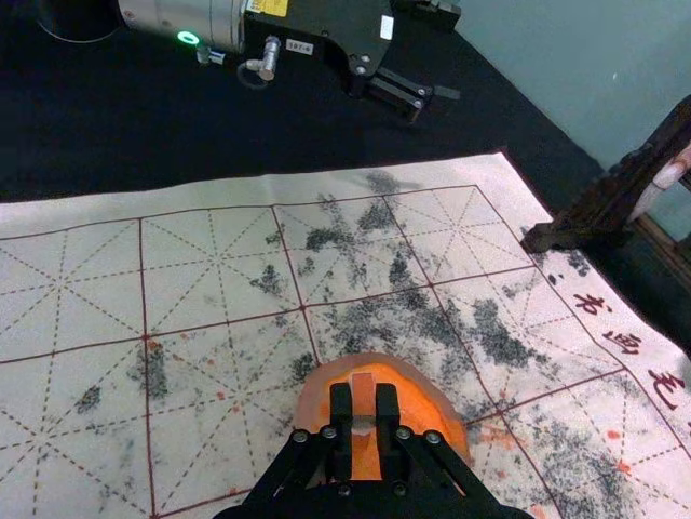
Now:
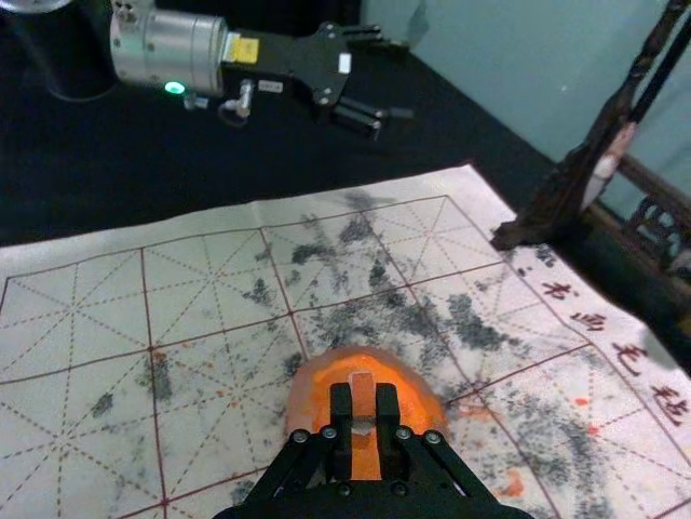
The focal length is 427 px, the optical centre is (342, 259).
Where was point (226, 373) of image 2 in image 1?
[228, 372]
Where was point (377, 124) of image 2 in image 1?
[418, 103]
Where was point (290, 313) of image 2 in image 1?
[302, 307]
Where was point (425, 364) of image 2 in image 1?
[446, 378]
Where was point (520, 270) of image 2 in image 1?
[551, 278]
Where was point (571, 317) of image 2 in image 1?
[604, 335]
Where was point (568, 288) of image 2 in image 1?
[601, 302]
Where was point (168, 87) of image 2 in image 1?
[181, 36]
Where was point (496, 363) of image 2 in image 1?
[522, 382]
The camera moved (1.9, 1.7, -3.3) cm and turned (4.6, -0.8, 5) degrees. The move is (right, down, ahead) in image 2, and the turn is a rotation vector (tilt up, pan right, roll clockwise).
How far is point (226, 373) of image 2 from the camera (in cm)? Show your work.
Match in image 1: (228, 372)
Lens distortion: small
Corrected for the turn = (228, 372) rotated by (-4.6, 0.8, -5) degrees = (244, 419)
Shift in y = 419 - 373 = 46 px
Pixels from centre = 419 - 259 = 160 px
Depth = (focal length · move down - pixels from centre · move ahead) / shift = (427 · 1.7 - 160 · (-3.3)) / 46 = (725.9 - (-528)) / 46 = 1253.9 / 46 = 27.3 cm
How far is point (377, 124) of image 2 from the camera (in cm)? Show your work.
Match in image 1: (418, 103)
Lens distortion: small
Corrected for the turn = (418, 103) rotated by (-4.6, 0.8, -5) degrees = (410, 134)
Shift in x = 410 - 377 = 33 px
Pixels from centre = 410 - 342 = 68 px
Depth = (focal length · move right - pixels from centre · move ahead) / shift = (427 · 1.9 - 68 · (-3.3)) / 33 = (811.3 - (-224.4)) / 33 = 1035.7 / 33 = 31.4 cm
